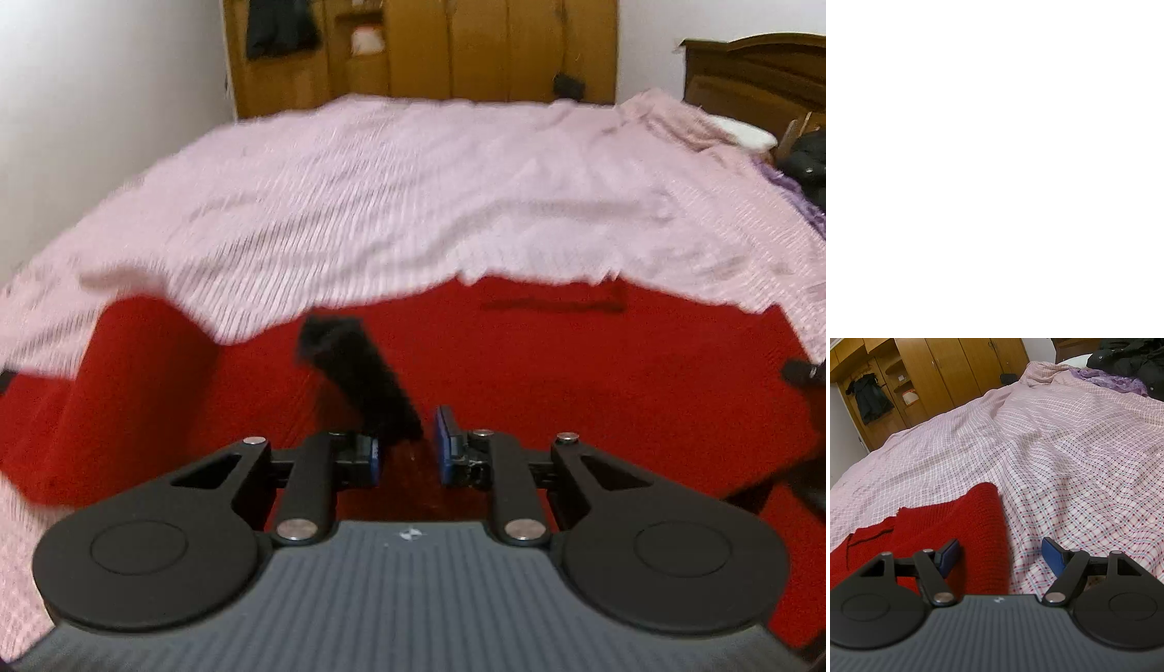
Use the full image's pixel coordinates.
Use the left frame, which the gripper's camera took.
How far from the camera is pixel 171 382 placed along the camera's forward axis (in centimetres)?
18.2

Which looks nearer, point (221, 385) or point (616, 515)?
point (616, 515)

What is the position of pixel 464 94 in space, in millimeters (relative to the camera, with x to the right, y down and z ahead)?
(318, -1476, 2147)

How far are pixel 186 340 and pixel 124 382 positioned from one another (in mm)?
56

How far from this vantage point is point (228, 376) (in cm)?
22.7

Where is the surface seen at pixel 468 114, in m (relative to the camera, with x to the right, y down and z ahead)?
(0.148, -0.577, 0.936)

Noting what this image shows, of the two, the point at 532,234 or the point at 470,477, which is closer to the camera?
the point at 470,477

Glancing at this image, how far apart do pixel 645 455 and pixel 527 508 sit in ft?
0.480

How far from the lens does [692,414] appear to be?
18.3cm

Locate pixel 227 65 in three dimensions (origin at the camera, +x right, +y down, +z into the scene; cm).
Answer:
(-157.6, -218.4, 243.3)

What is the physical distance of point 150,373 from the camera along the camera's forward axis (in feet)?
0.552

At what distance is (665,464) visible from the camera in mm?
163

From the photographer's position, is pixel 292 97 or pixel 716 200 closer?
pixel 716 200

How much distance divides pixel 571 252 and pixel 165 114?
8.744 feet

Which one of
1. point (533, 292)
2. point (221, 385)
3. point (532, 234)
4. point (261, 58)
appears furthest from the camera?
point (261, 58)

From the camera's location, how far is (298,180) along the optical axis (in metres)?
0.532

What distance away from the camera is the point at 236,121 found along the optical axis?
2.748 m

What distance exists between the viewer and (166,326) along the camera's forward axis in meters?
0.192

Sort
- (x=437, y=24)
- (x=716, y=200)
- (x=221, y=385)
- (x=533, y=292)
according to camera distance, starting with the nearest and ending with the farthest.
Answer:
(x=221, y=385) → (x=533, y=292) → (x=716, y=200) → (x=437, y=24)

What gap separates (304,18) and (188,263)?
296.3cm

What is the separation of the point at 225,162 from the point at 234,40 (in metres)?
2.825

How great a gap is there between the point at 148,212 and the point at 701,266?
2.483 feet

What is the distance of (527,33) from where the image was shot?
186.2 cm
